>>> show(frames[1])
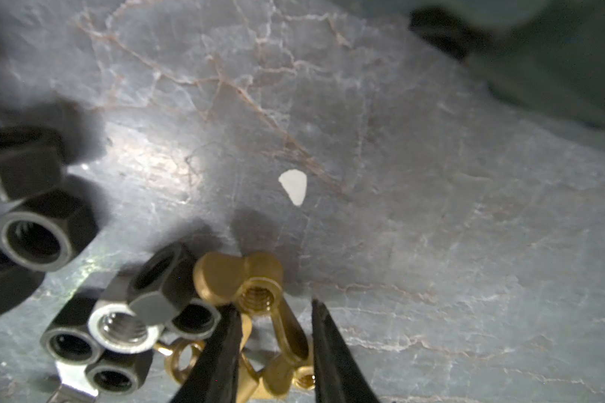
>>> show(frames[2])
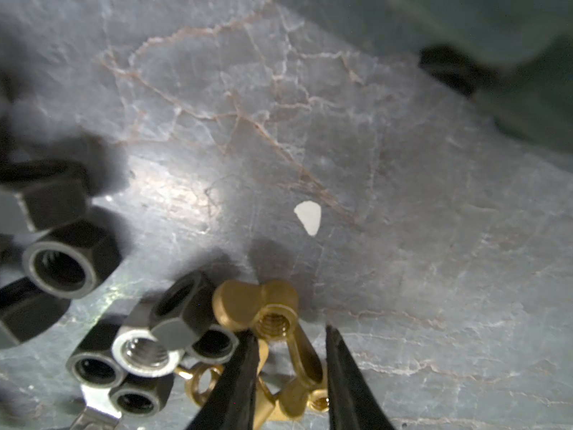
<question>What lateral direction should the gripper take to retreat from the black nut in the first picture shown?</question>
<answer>Right.</answer>
